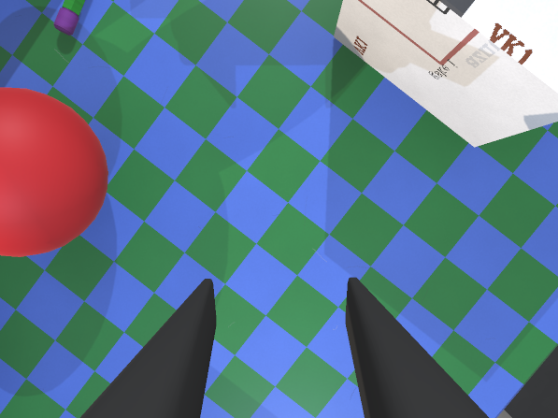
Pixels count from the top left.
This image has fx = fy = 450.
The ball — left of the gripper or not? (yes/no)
Yes.
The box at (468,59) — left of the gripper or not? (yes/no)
No.
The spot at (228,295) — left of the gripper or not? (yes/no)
Yes.
